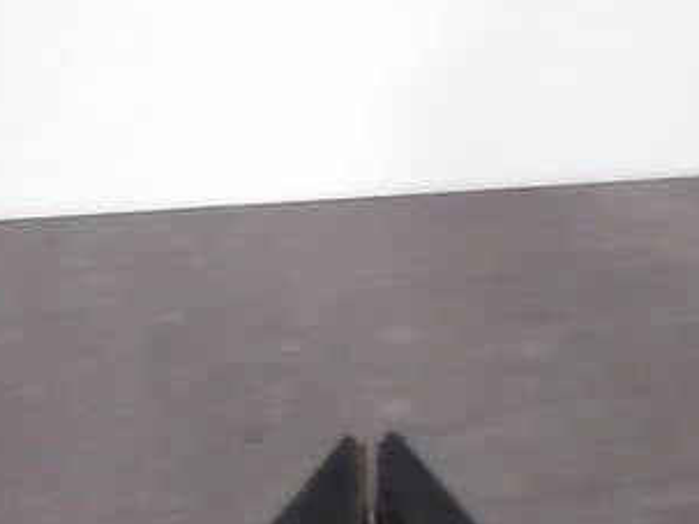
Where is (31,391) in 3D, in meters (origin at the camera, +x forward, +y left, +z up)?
(0.564, 0.168, -0.068)

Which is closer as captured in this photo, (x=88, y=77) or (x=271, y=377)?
(x=271, y=377)

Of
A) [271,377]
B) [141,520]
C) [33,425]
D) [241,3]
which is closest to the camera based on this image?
[141,520]

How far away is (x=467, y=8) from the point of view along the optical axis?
2.380 feet

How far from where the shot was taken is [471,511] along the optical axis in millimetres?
481

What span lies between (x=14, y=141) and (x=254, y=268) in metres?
0.188

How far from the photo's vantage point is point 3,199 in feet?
2.402

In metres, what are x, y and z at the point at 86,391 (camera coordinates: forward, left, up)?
(0.564, 0.140, -0.068)

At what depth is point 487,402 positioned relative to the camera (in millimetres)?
557

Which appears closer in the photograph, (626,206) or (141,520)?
(141,520)

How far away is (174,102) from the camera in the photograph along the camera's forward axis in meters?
0.720

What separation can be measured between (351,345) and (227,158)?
8.13 inches

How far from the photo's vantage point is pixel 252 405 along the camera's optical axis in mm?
554

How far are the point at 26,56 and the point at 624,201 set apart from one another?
0.440 meters

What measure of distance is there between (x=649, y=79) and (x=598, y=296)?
210mm

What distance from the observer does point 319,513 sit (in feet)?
0.335

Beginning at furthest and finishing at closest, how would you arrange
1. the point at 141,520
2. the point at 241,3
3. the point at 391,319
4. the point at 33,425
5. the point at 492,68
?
the point at 492,68 → the point at 241,3 → the point at 391,319 → the point at 33,425 → the point at 141,520

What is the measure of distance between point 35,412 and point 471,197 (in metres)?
0.372

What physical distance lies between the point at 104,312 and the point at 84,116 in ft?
0.511

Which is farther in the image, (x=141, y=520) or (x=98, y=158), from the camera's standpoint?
(x=98, y=158)

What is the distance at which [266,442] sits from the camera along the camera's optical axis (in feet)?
1.726

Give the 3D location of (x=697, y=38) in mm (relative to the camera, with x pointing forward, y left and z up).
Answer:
(767, -259, 166)

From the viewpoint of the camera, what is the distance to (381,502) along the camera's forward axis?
0.373 ft
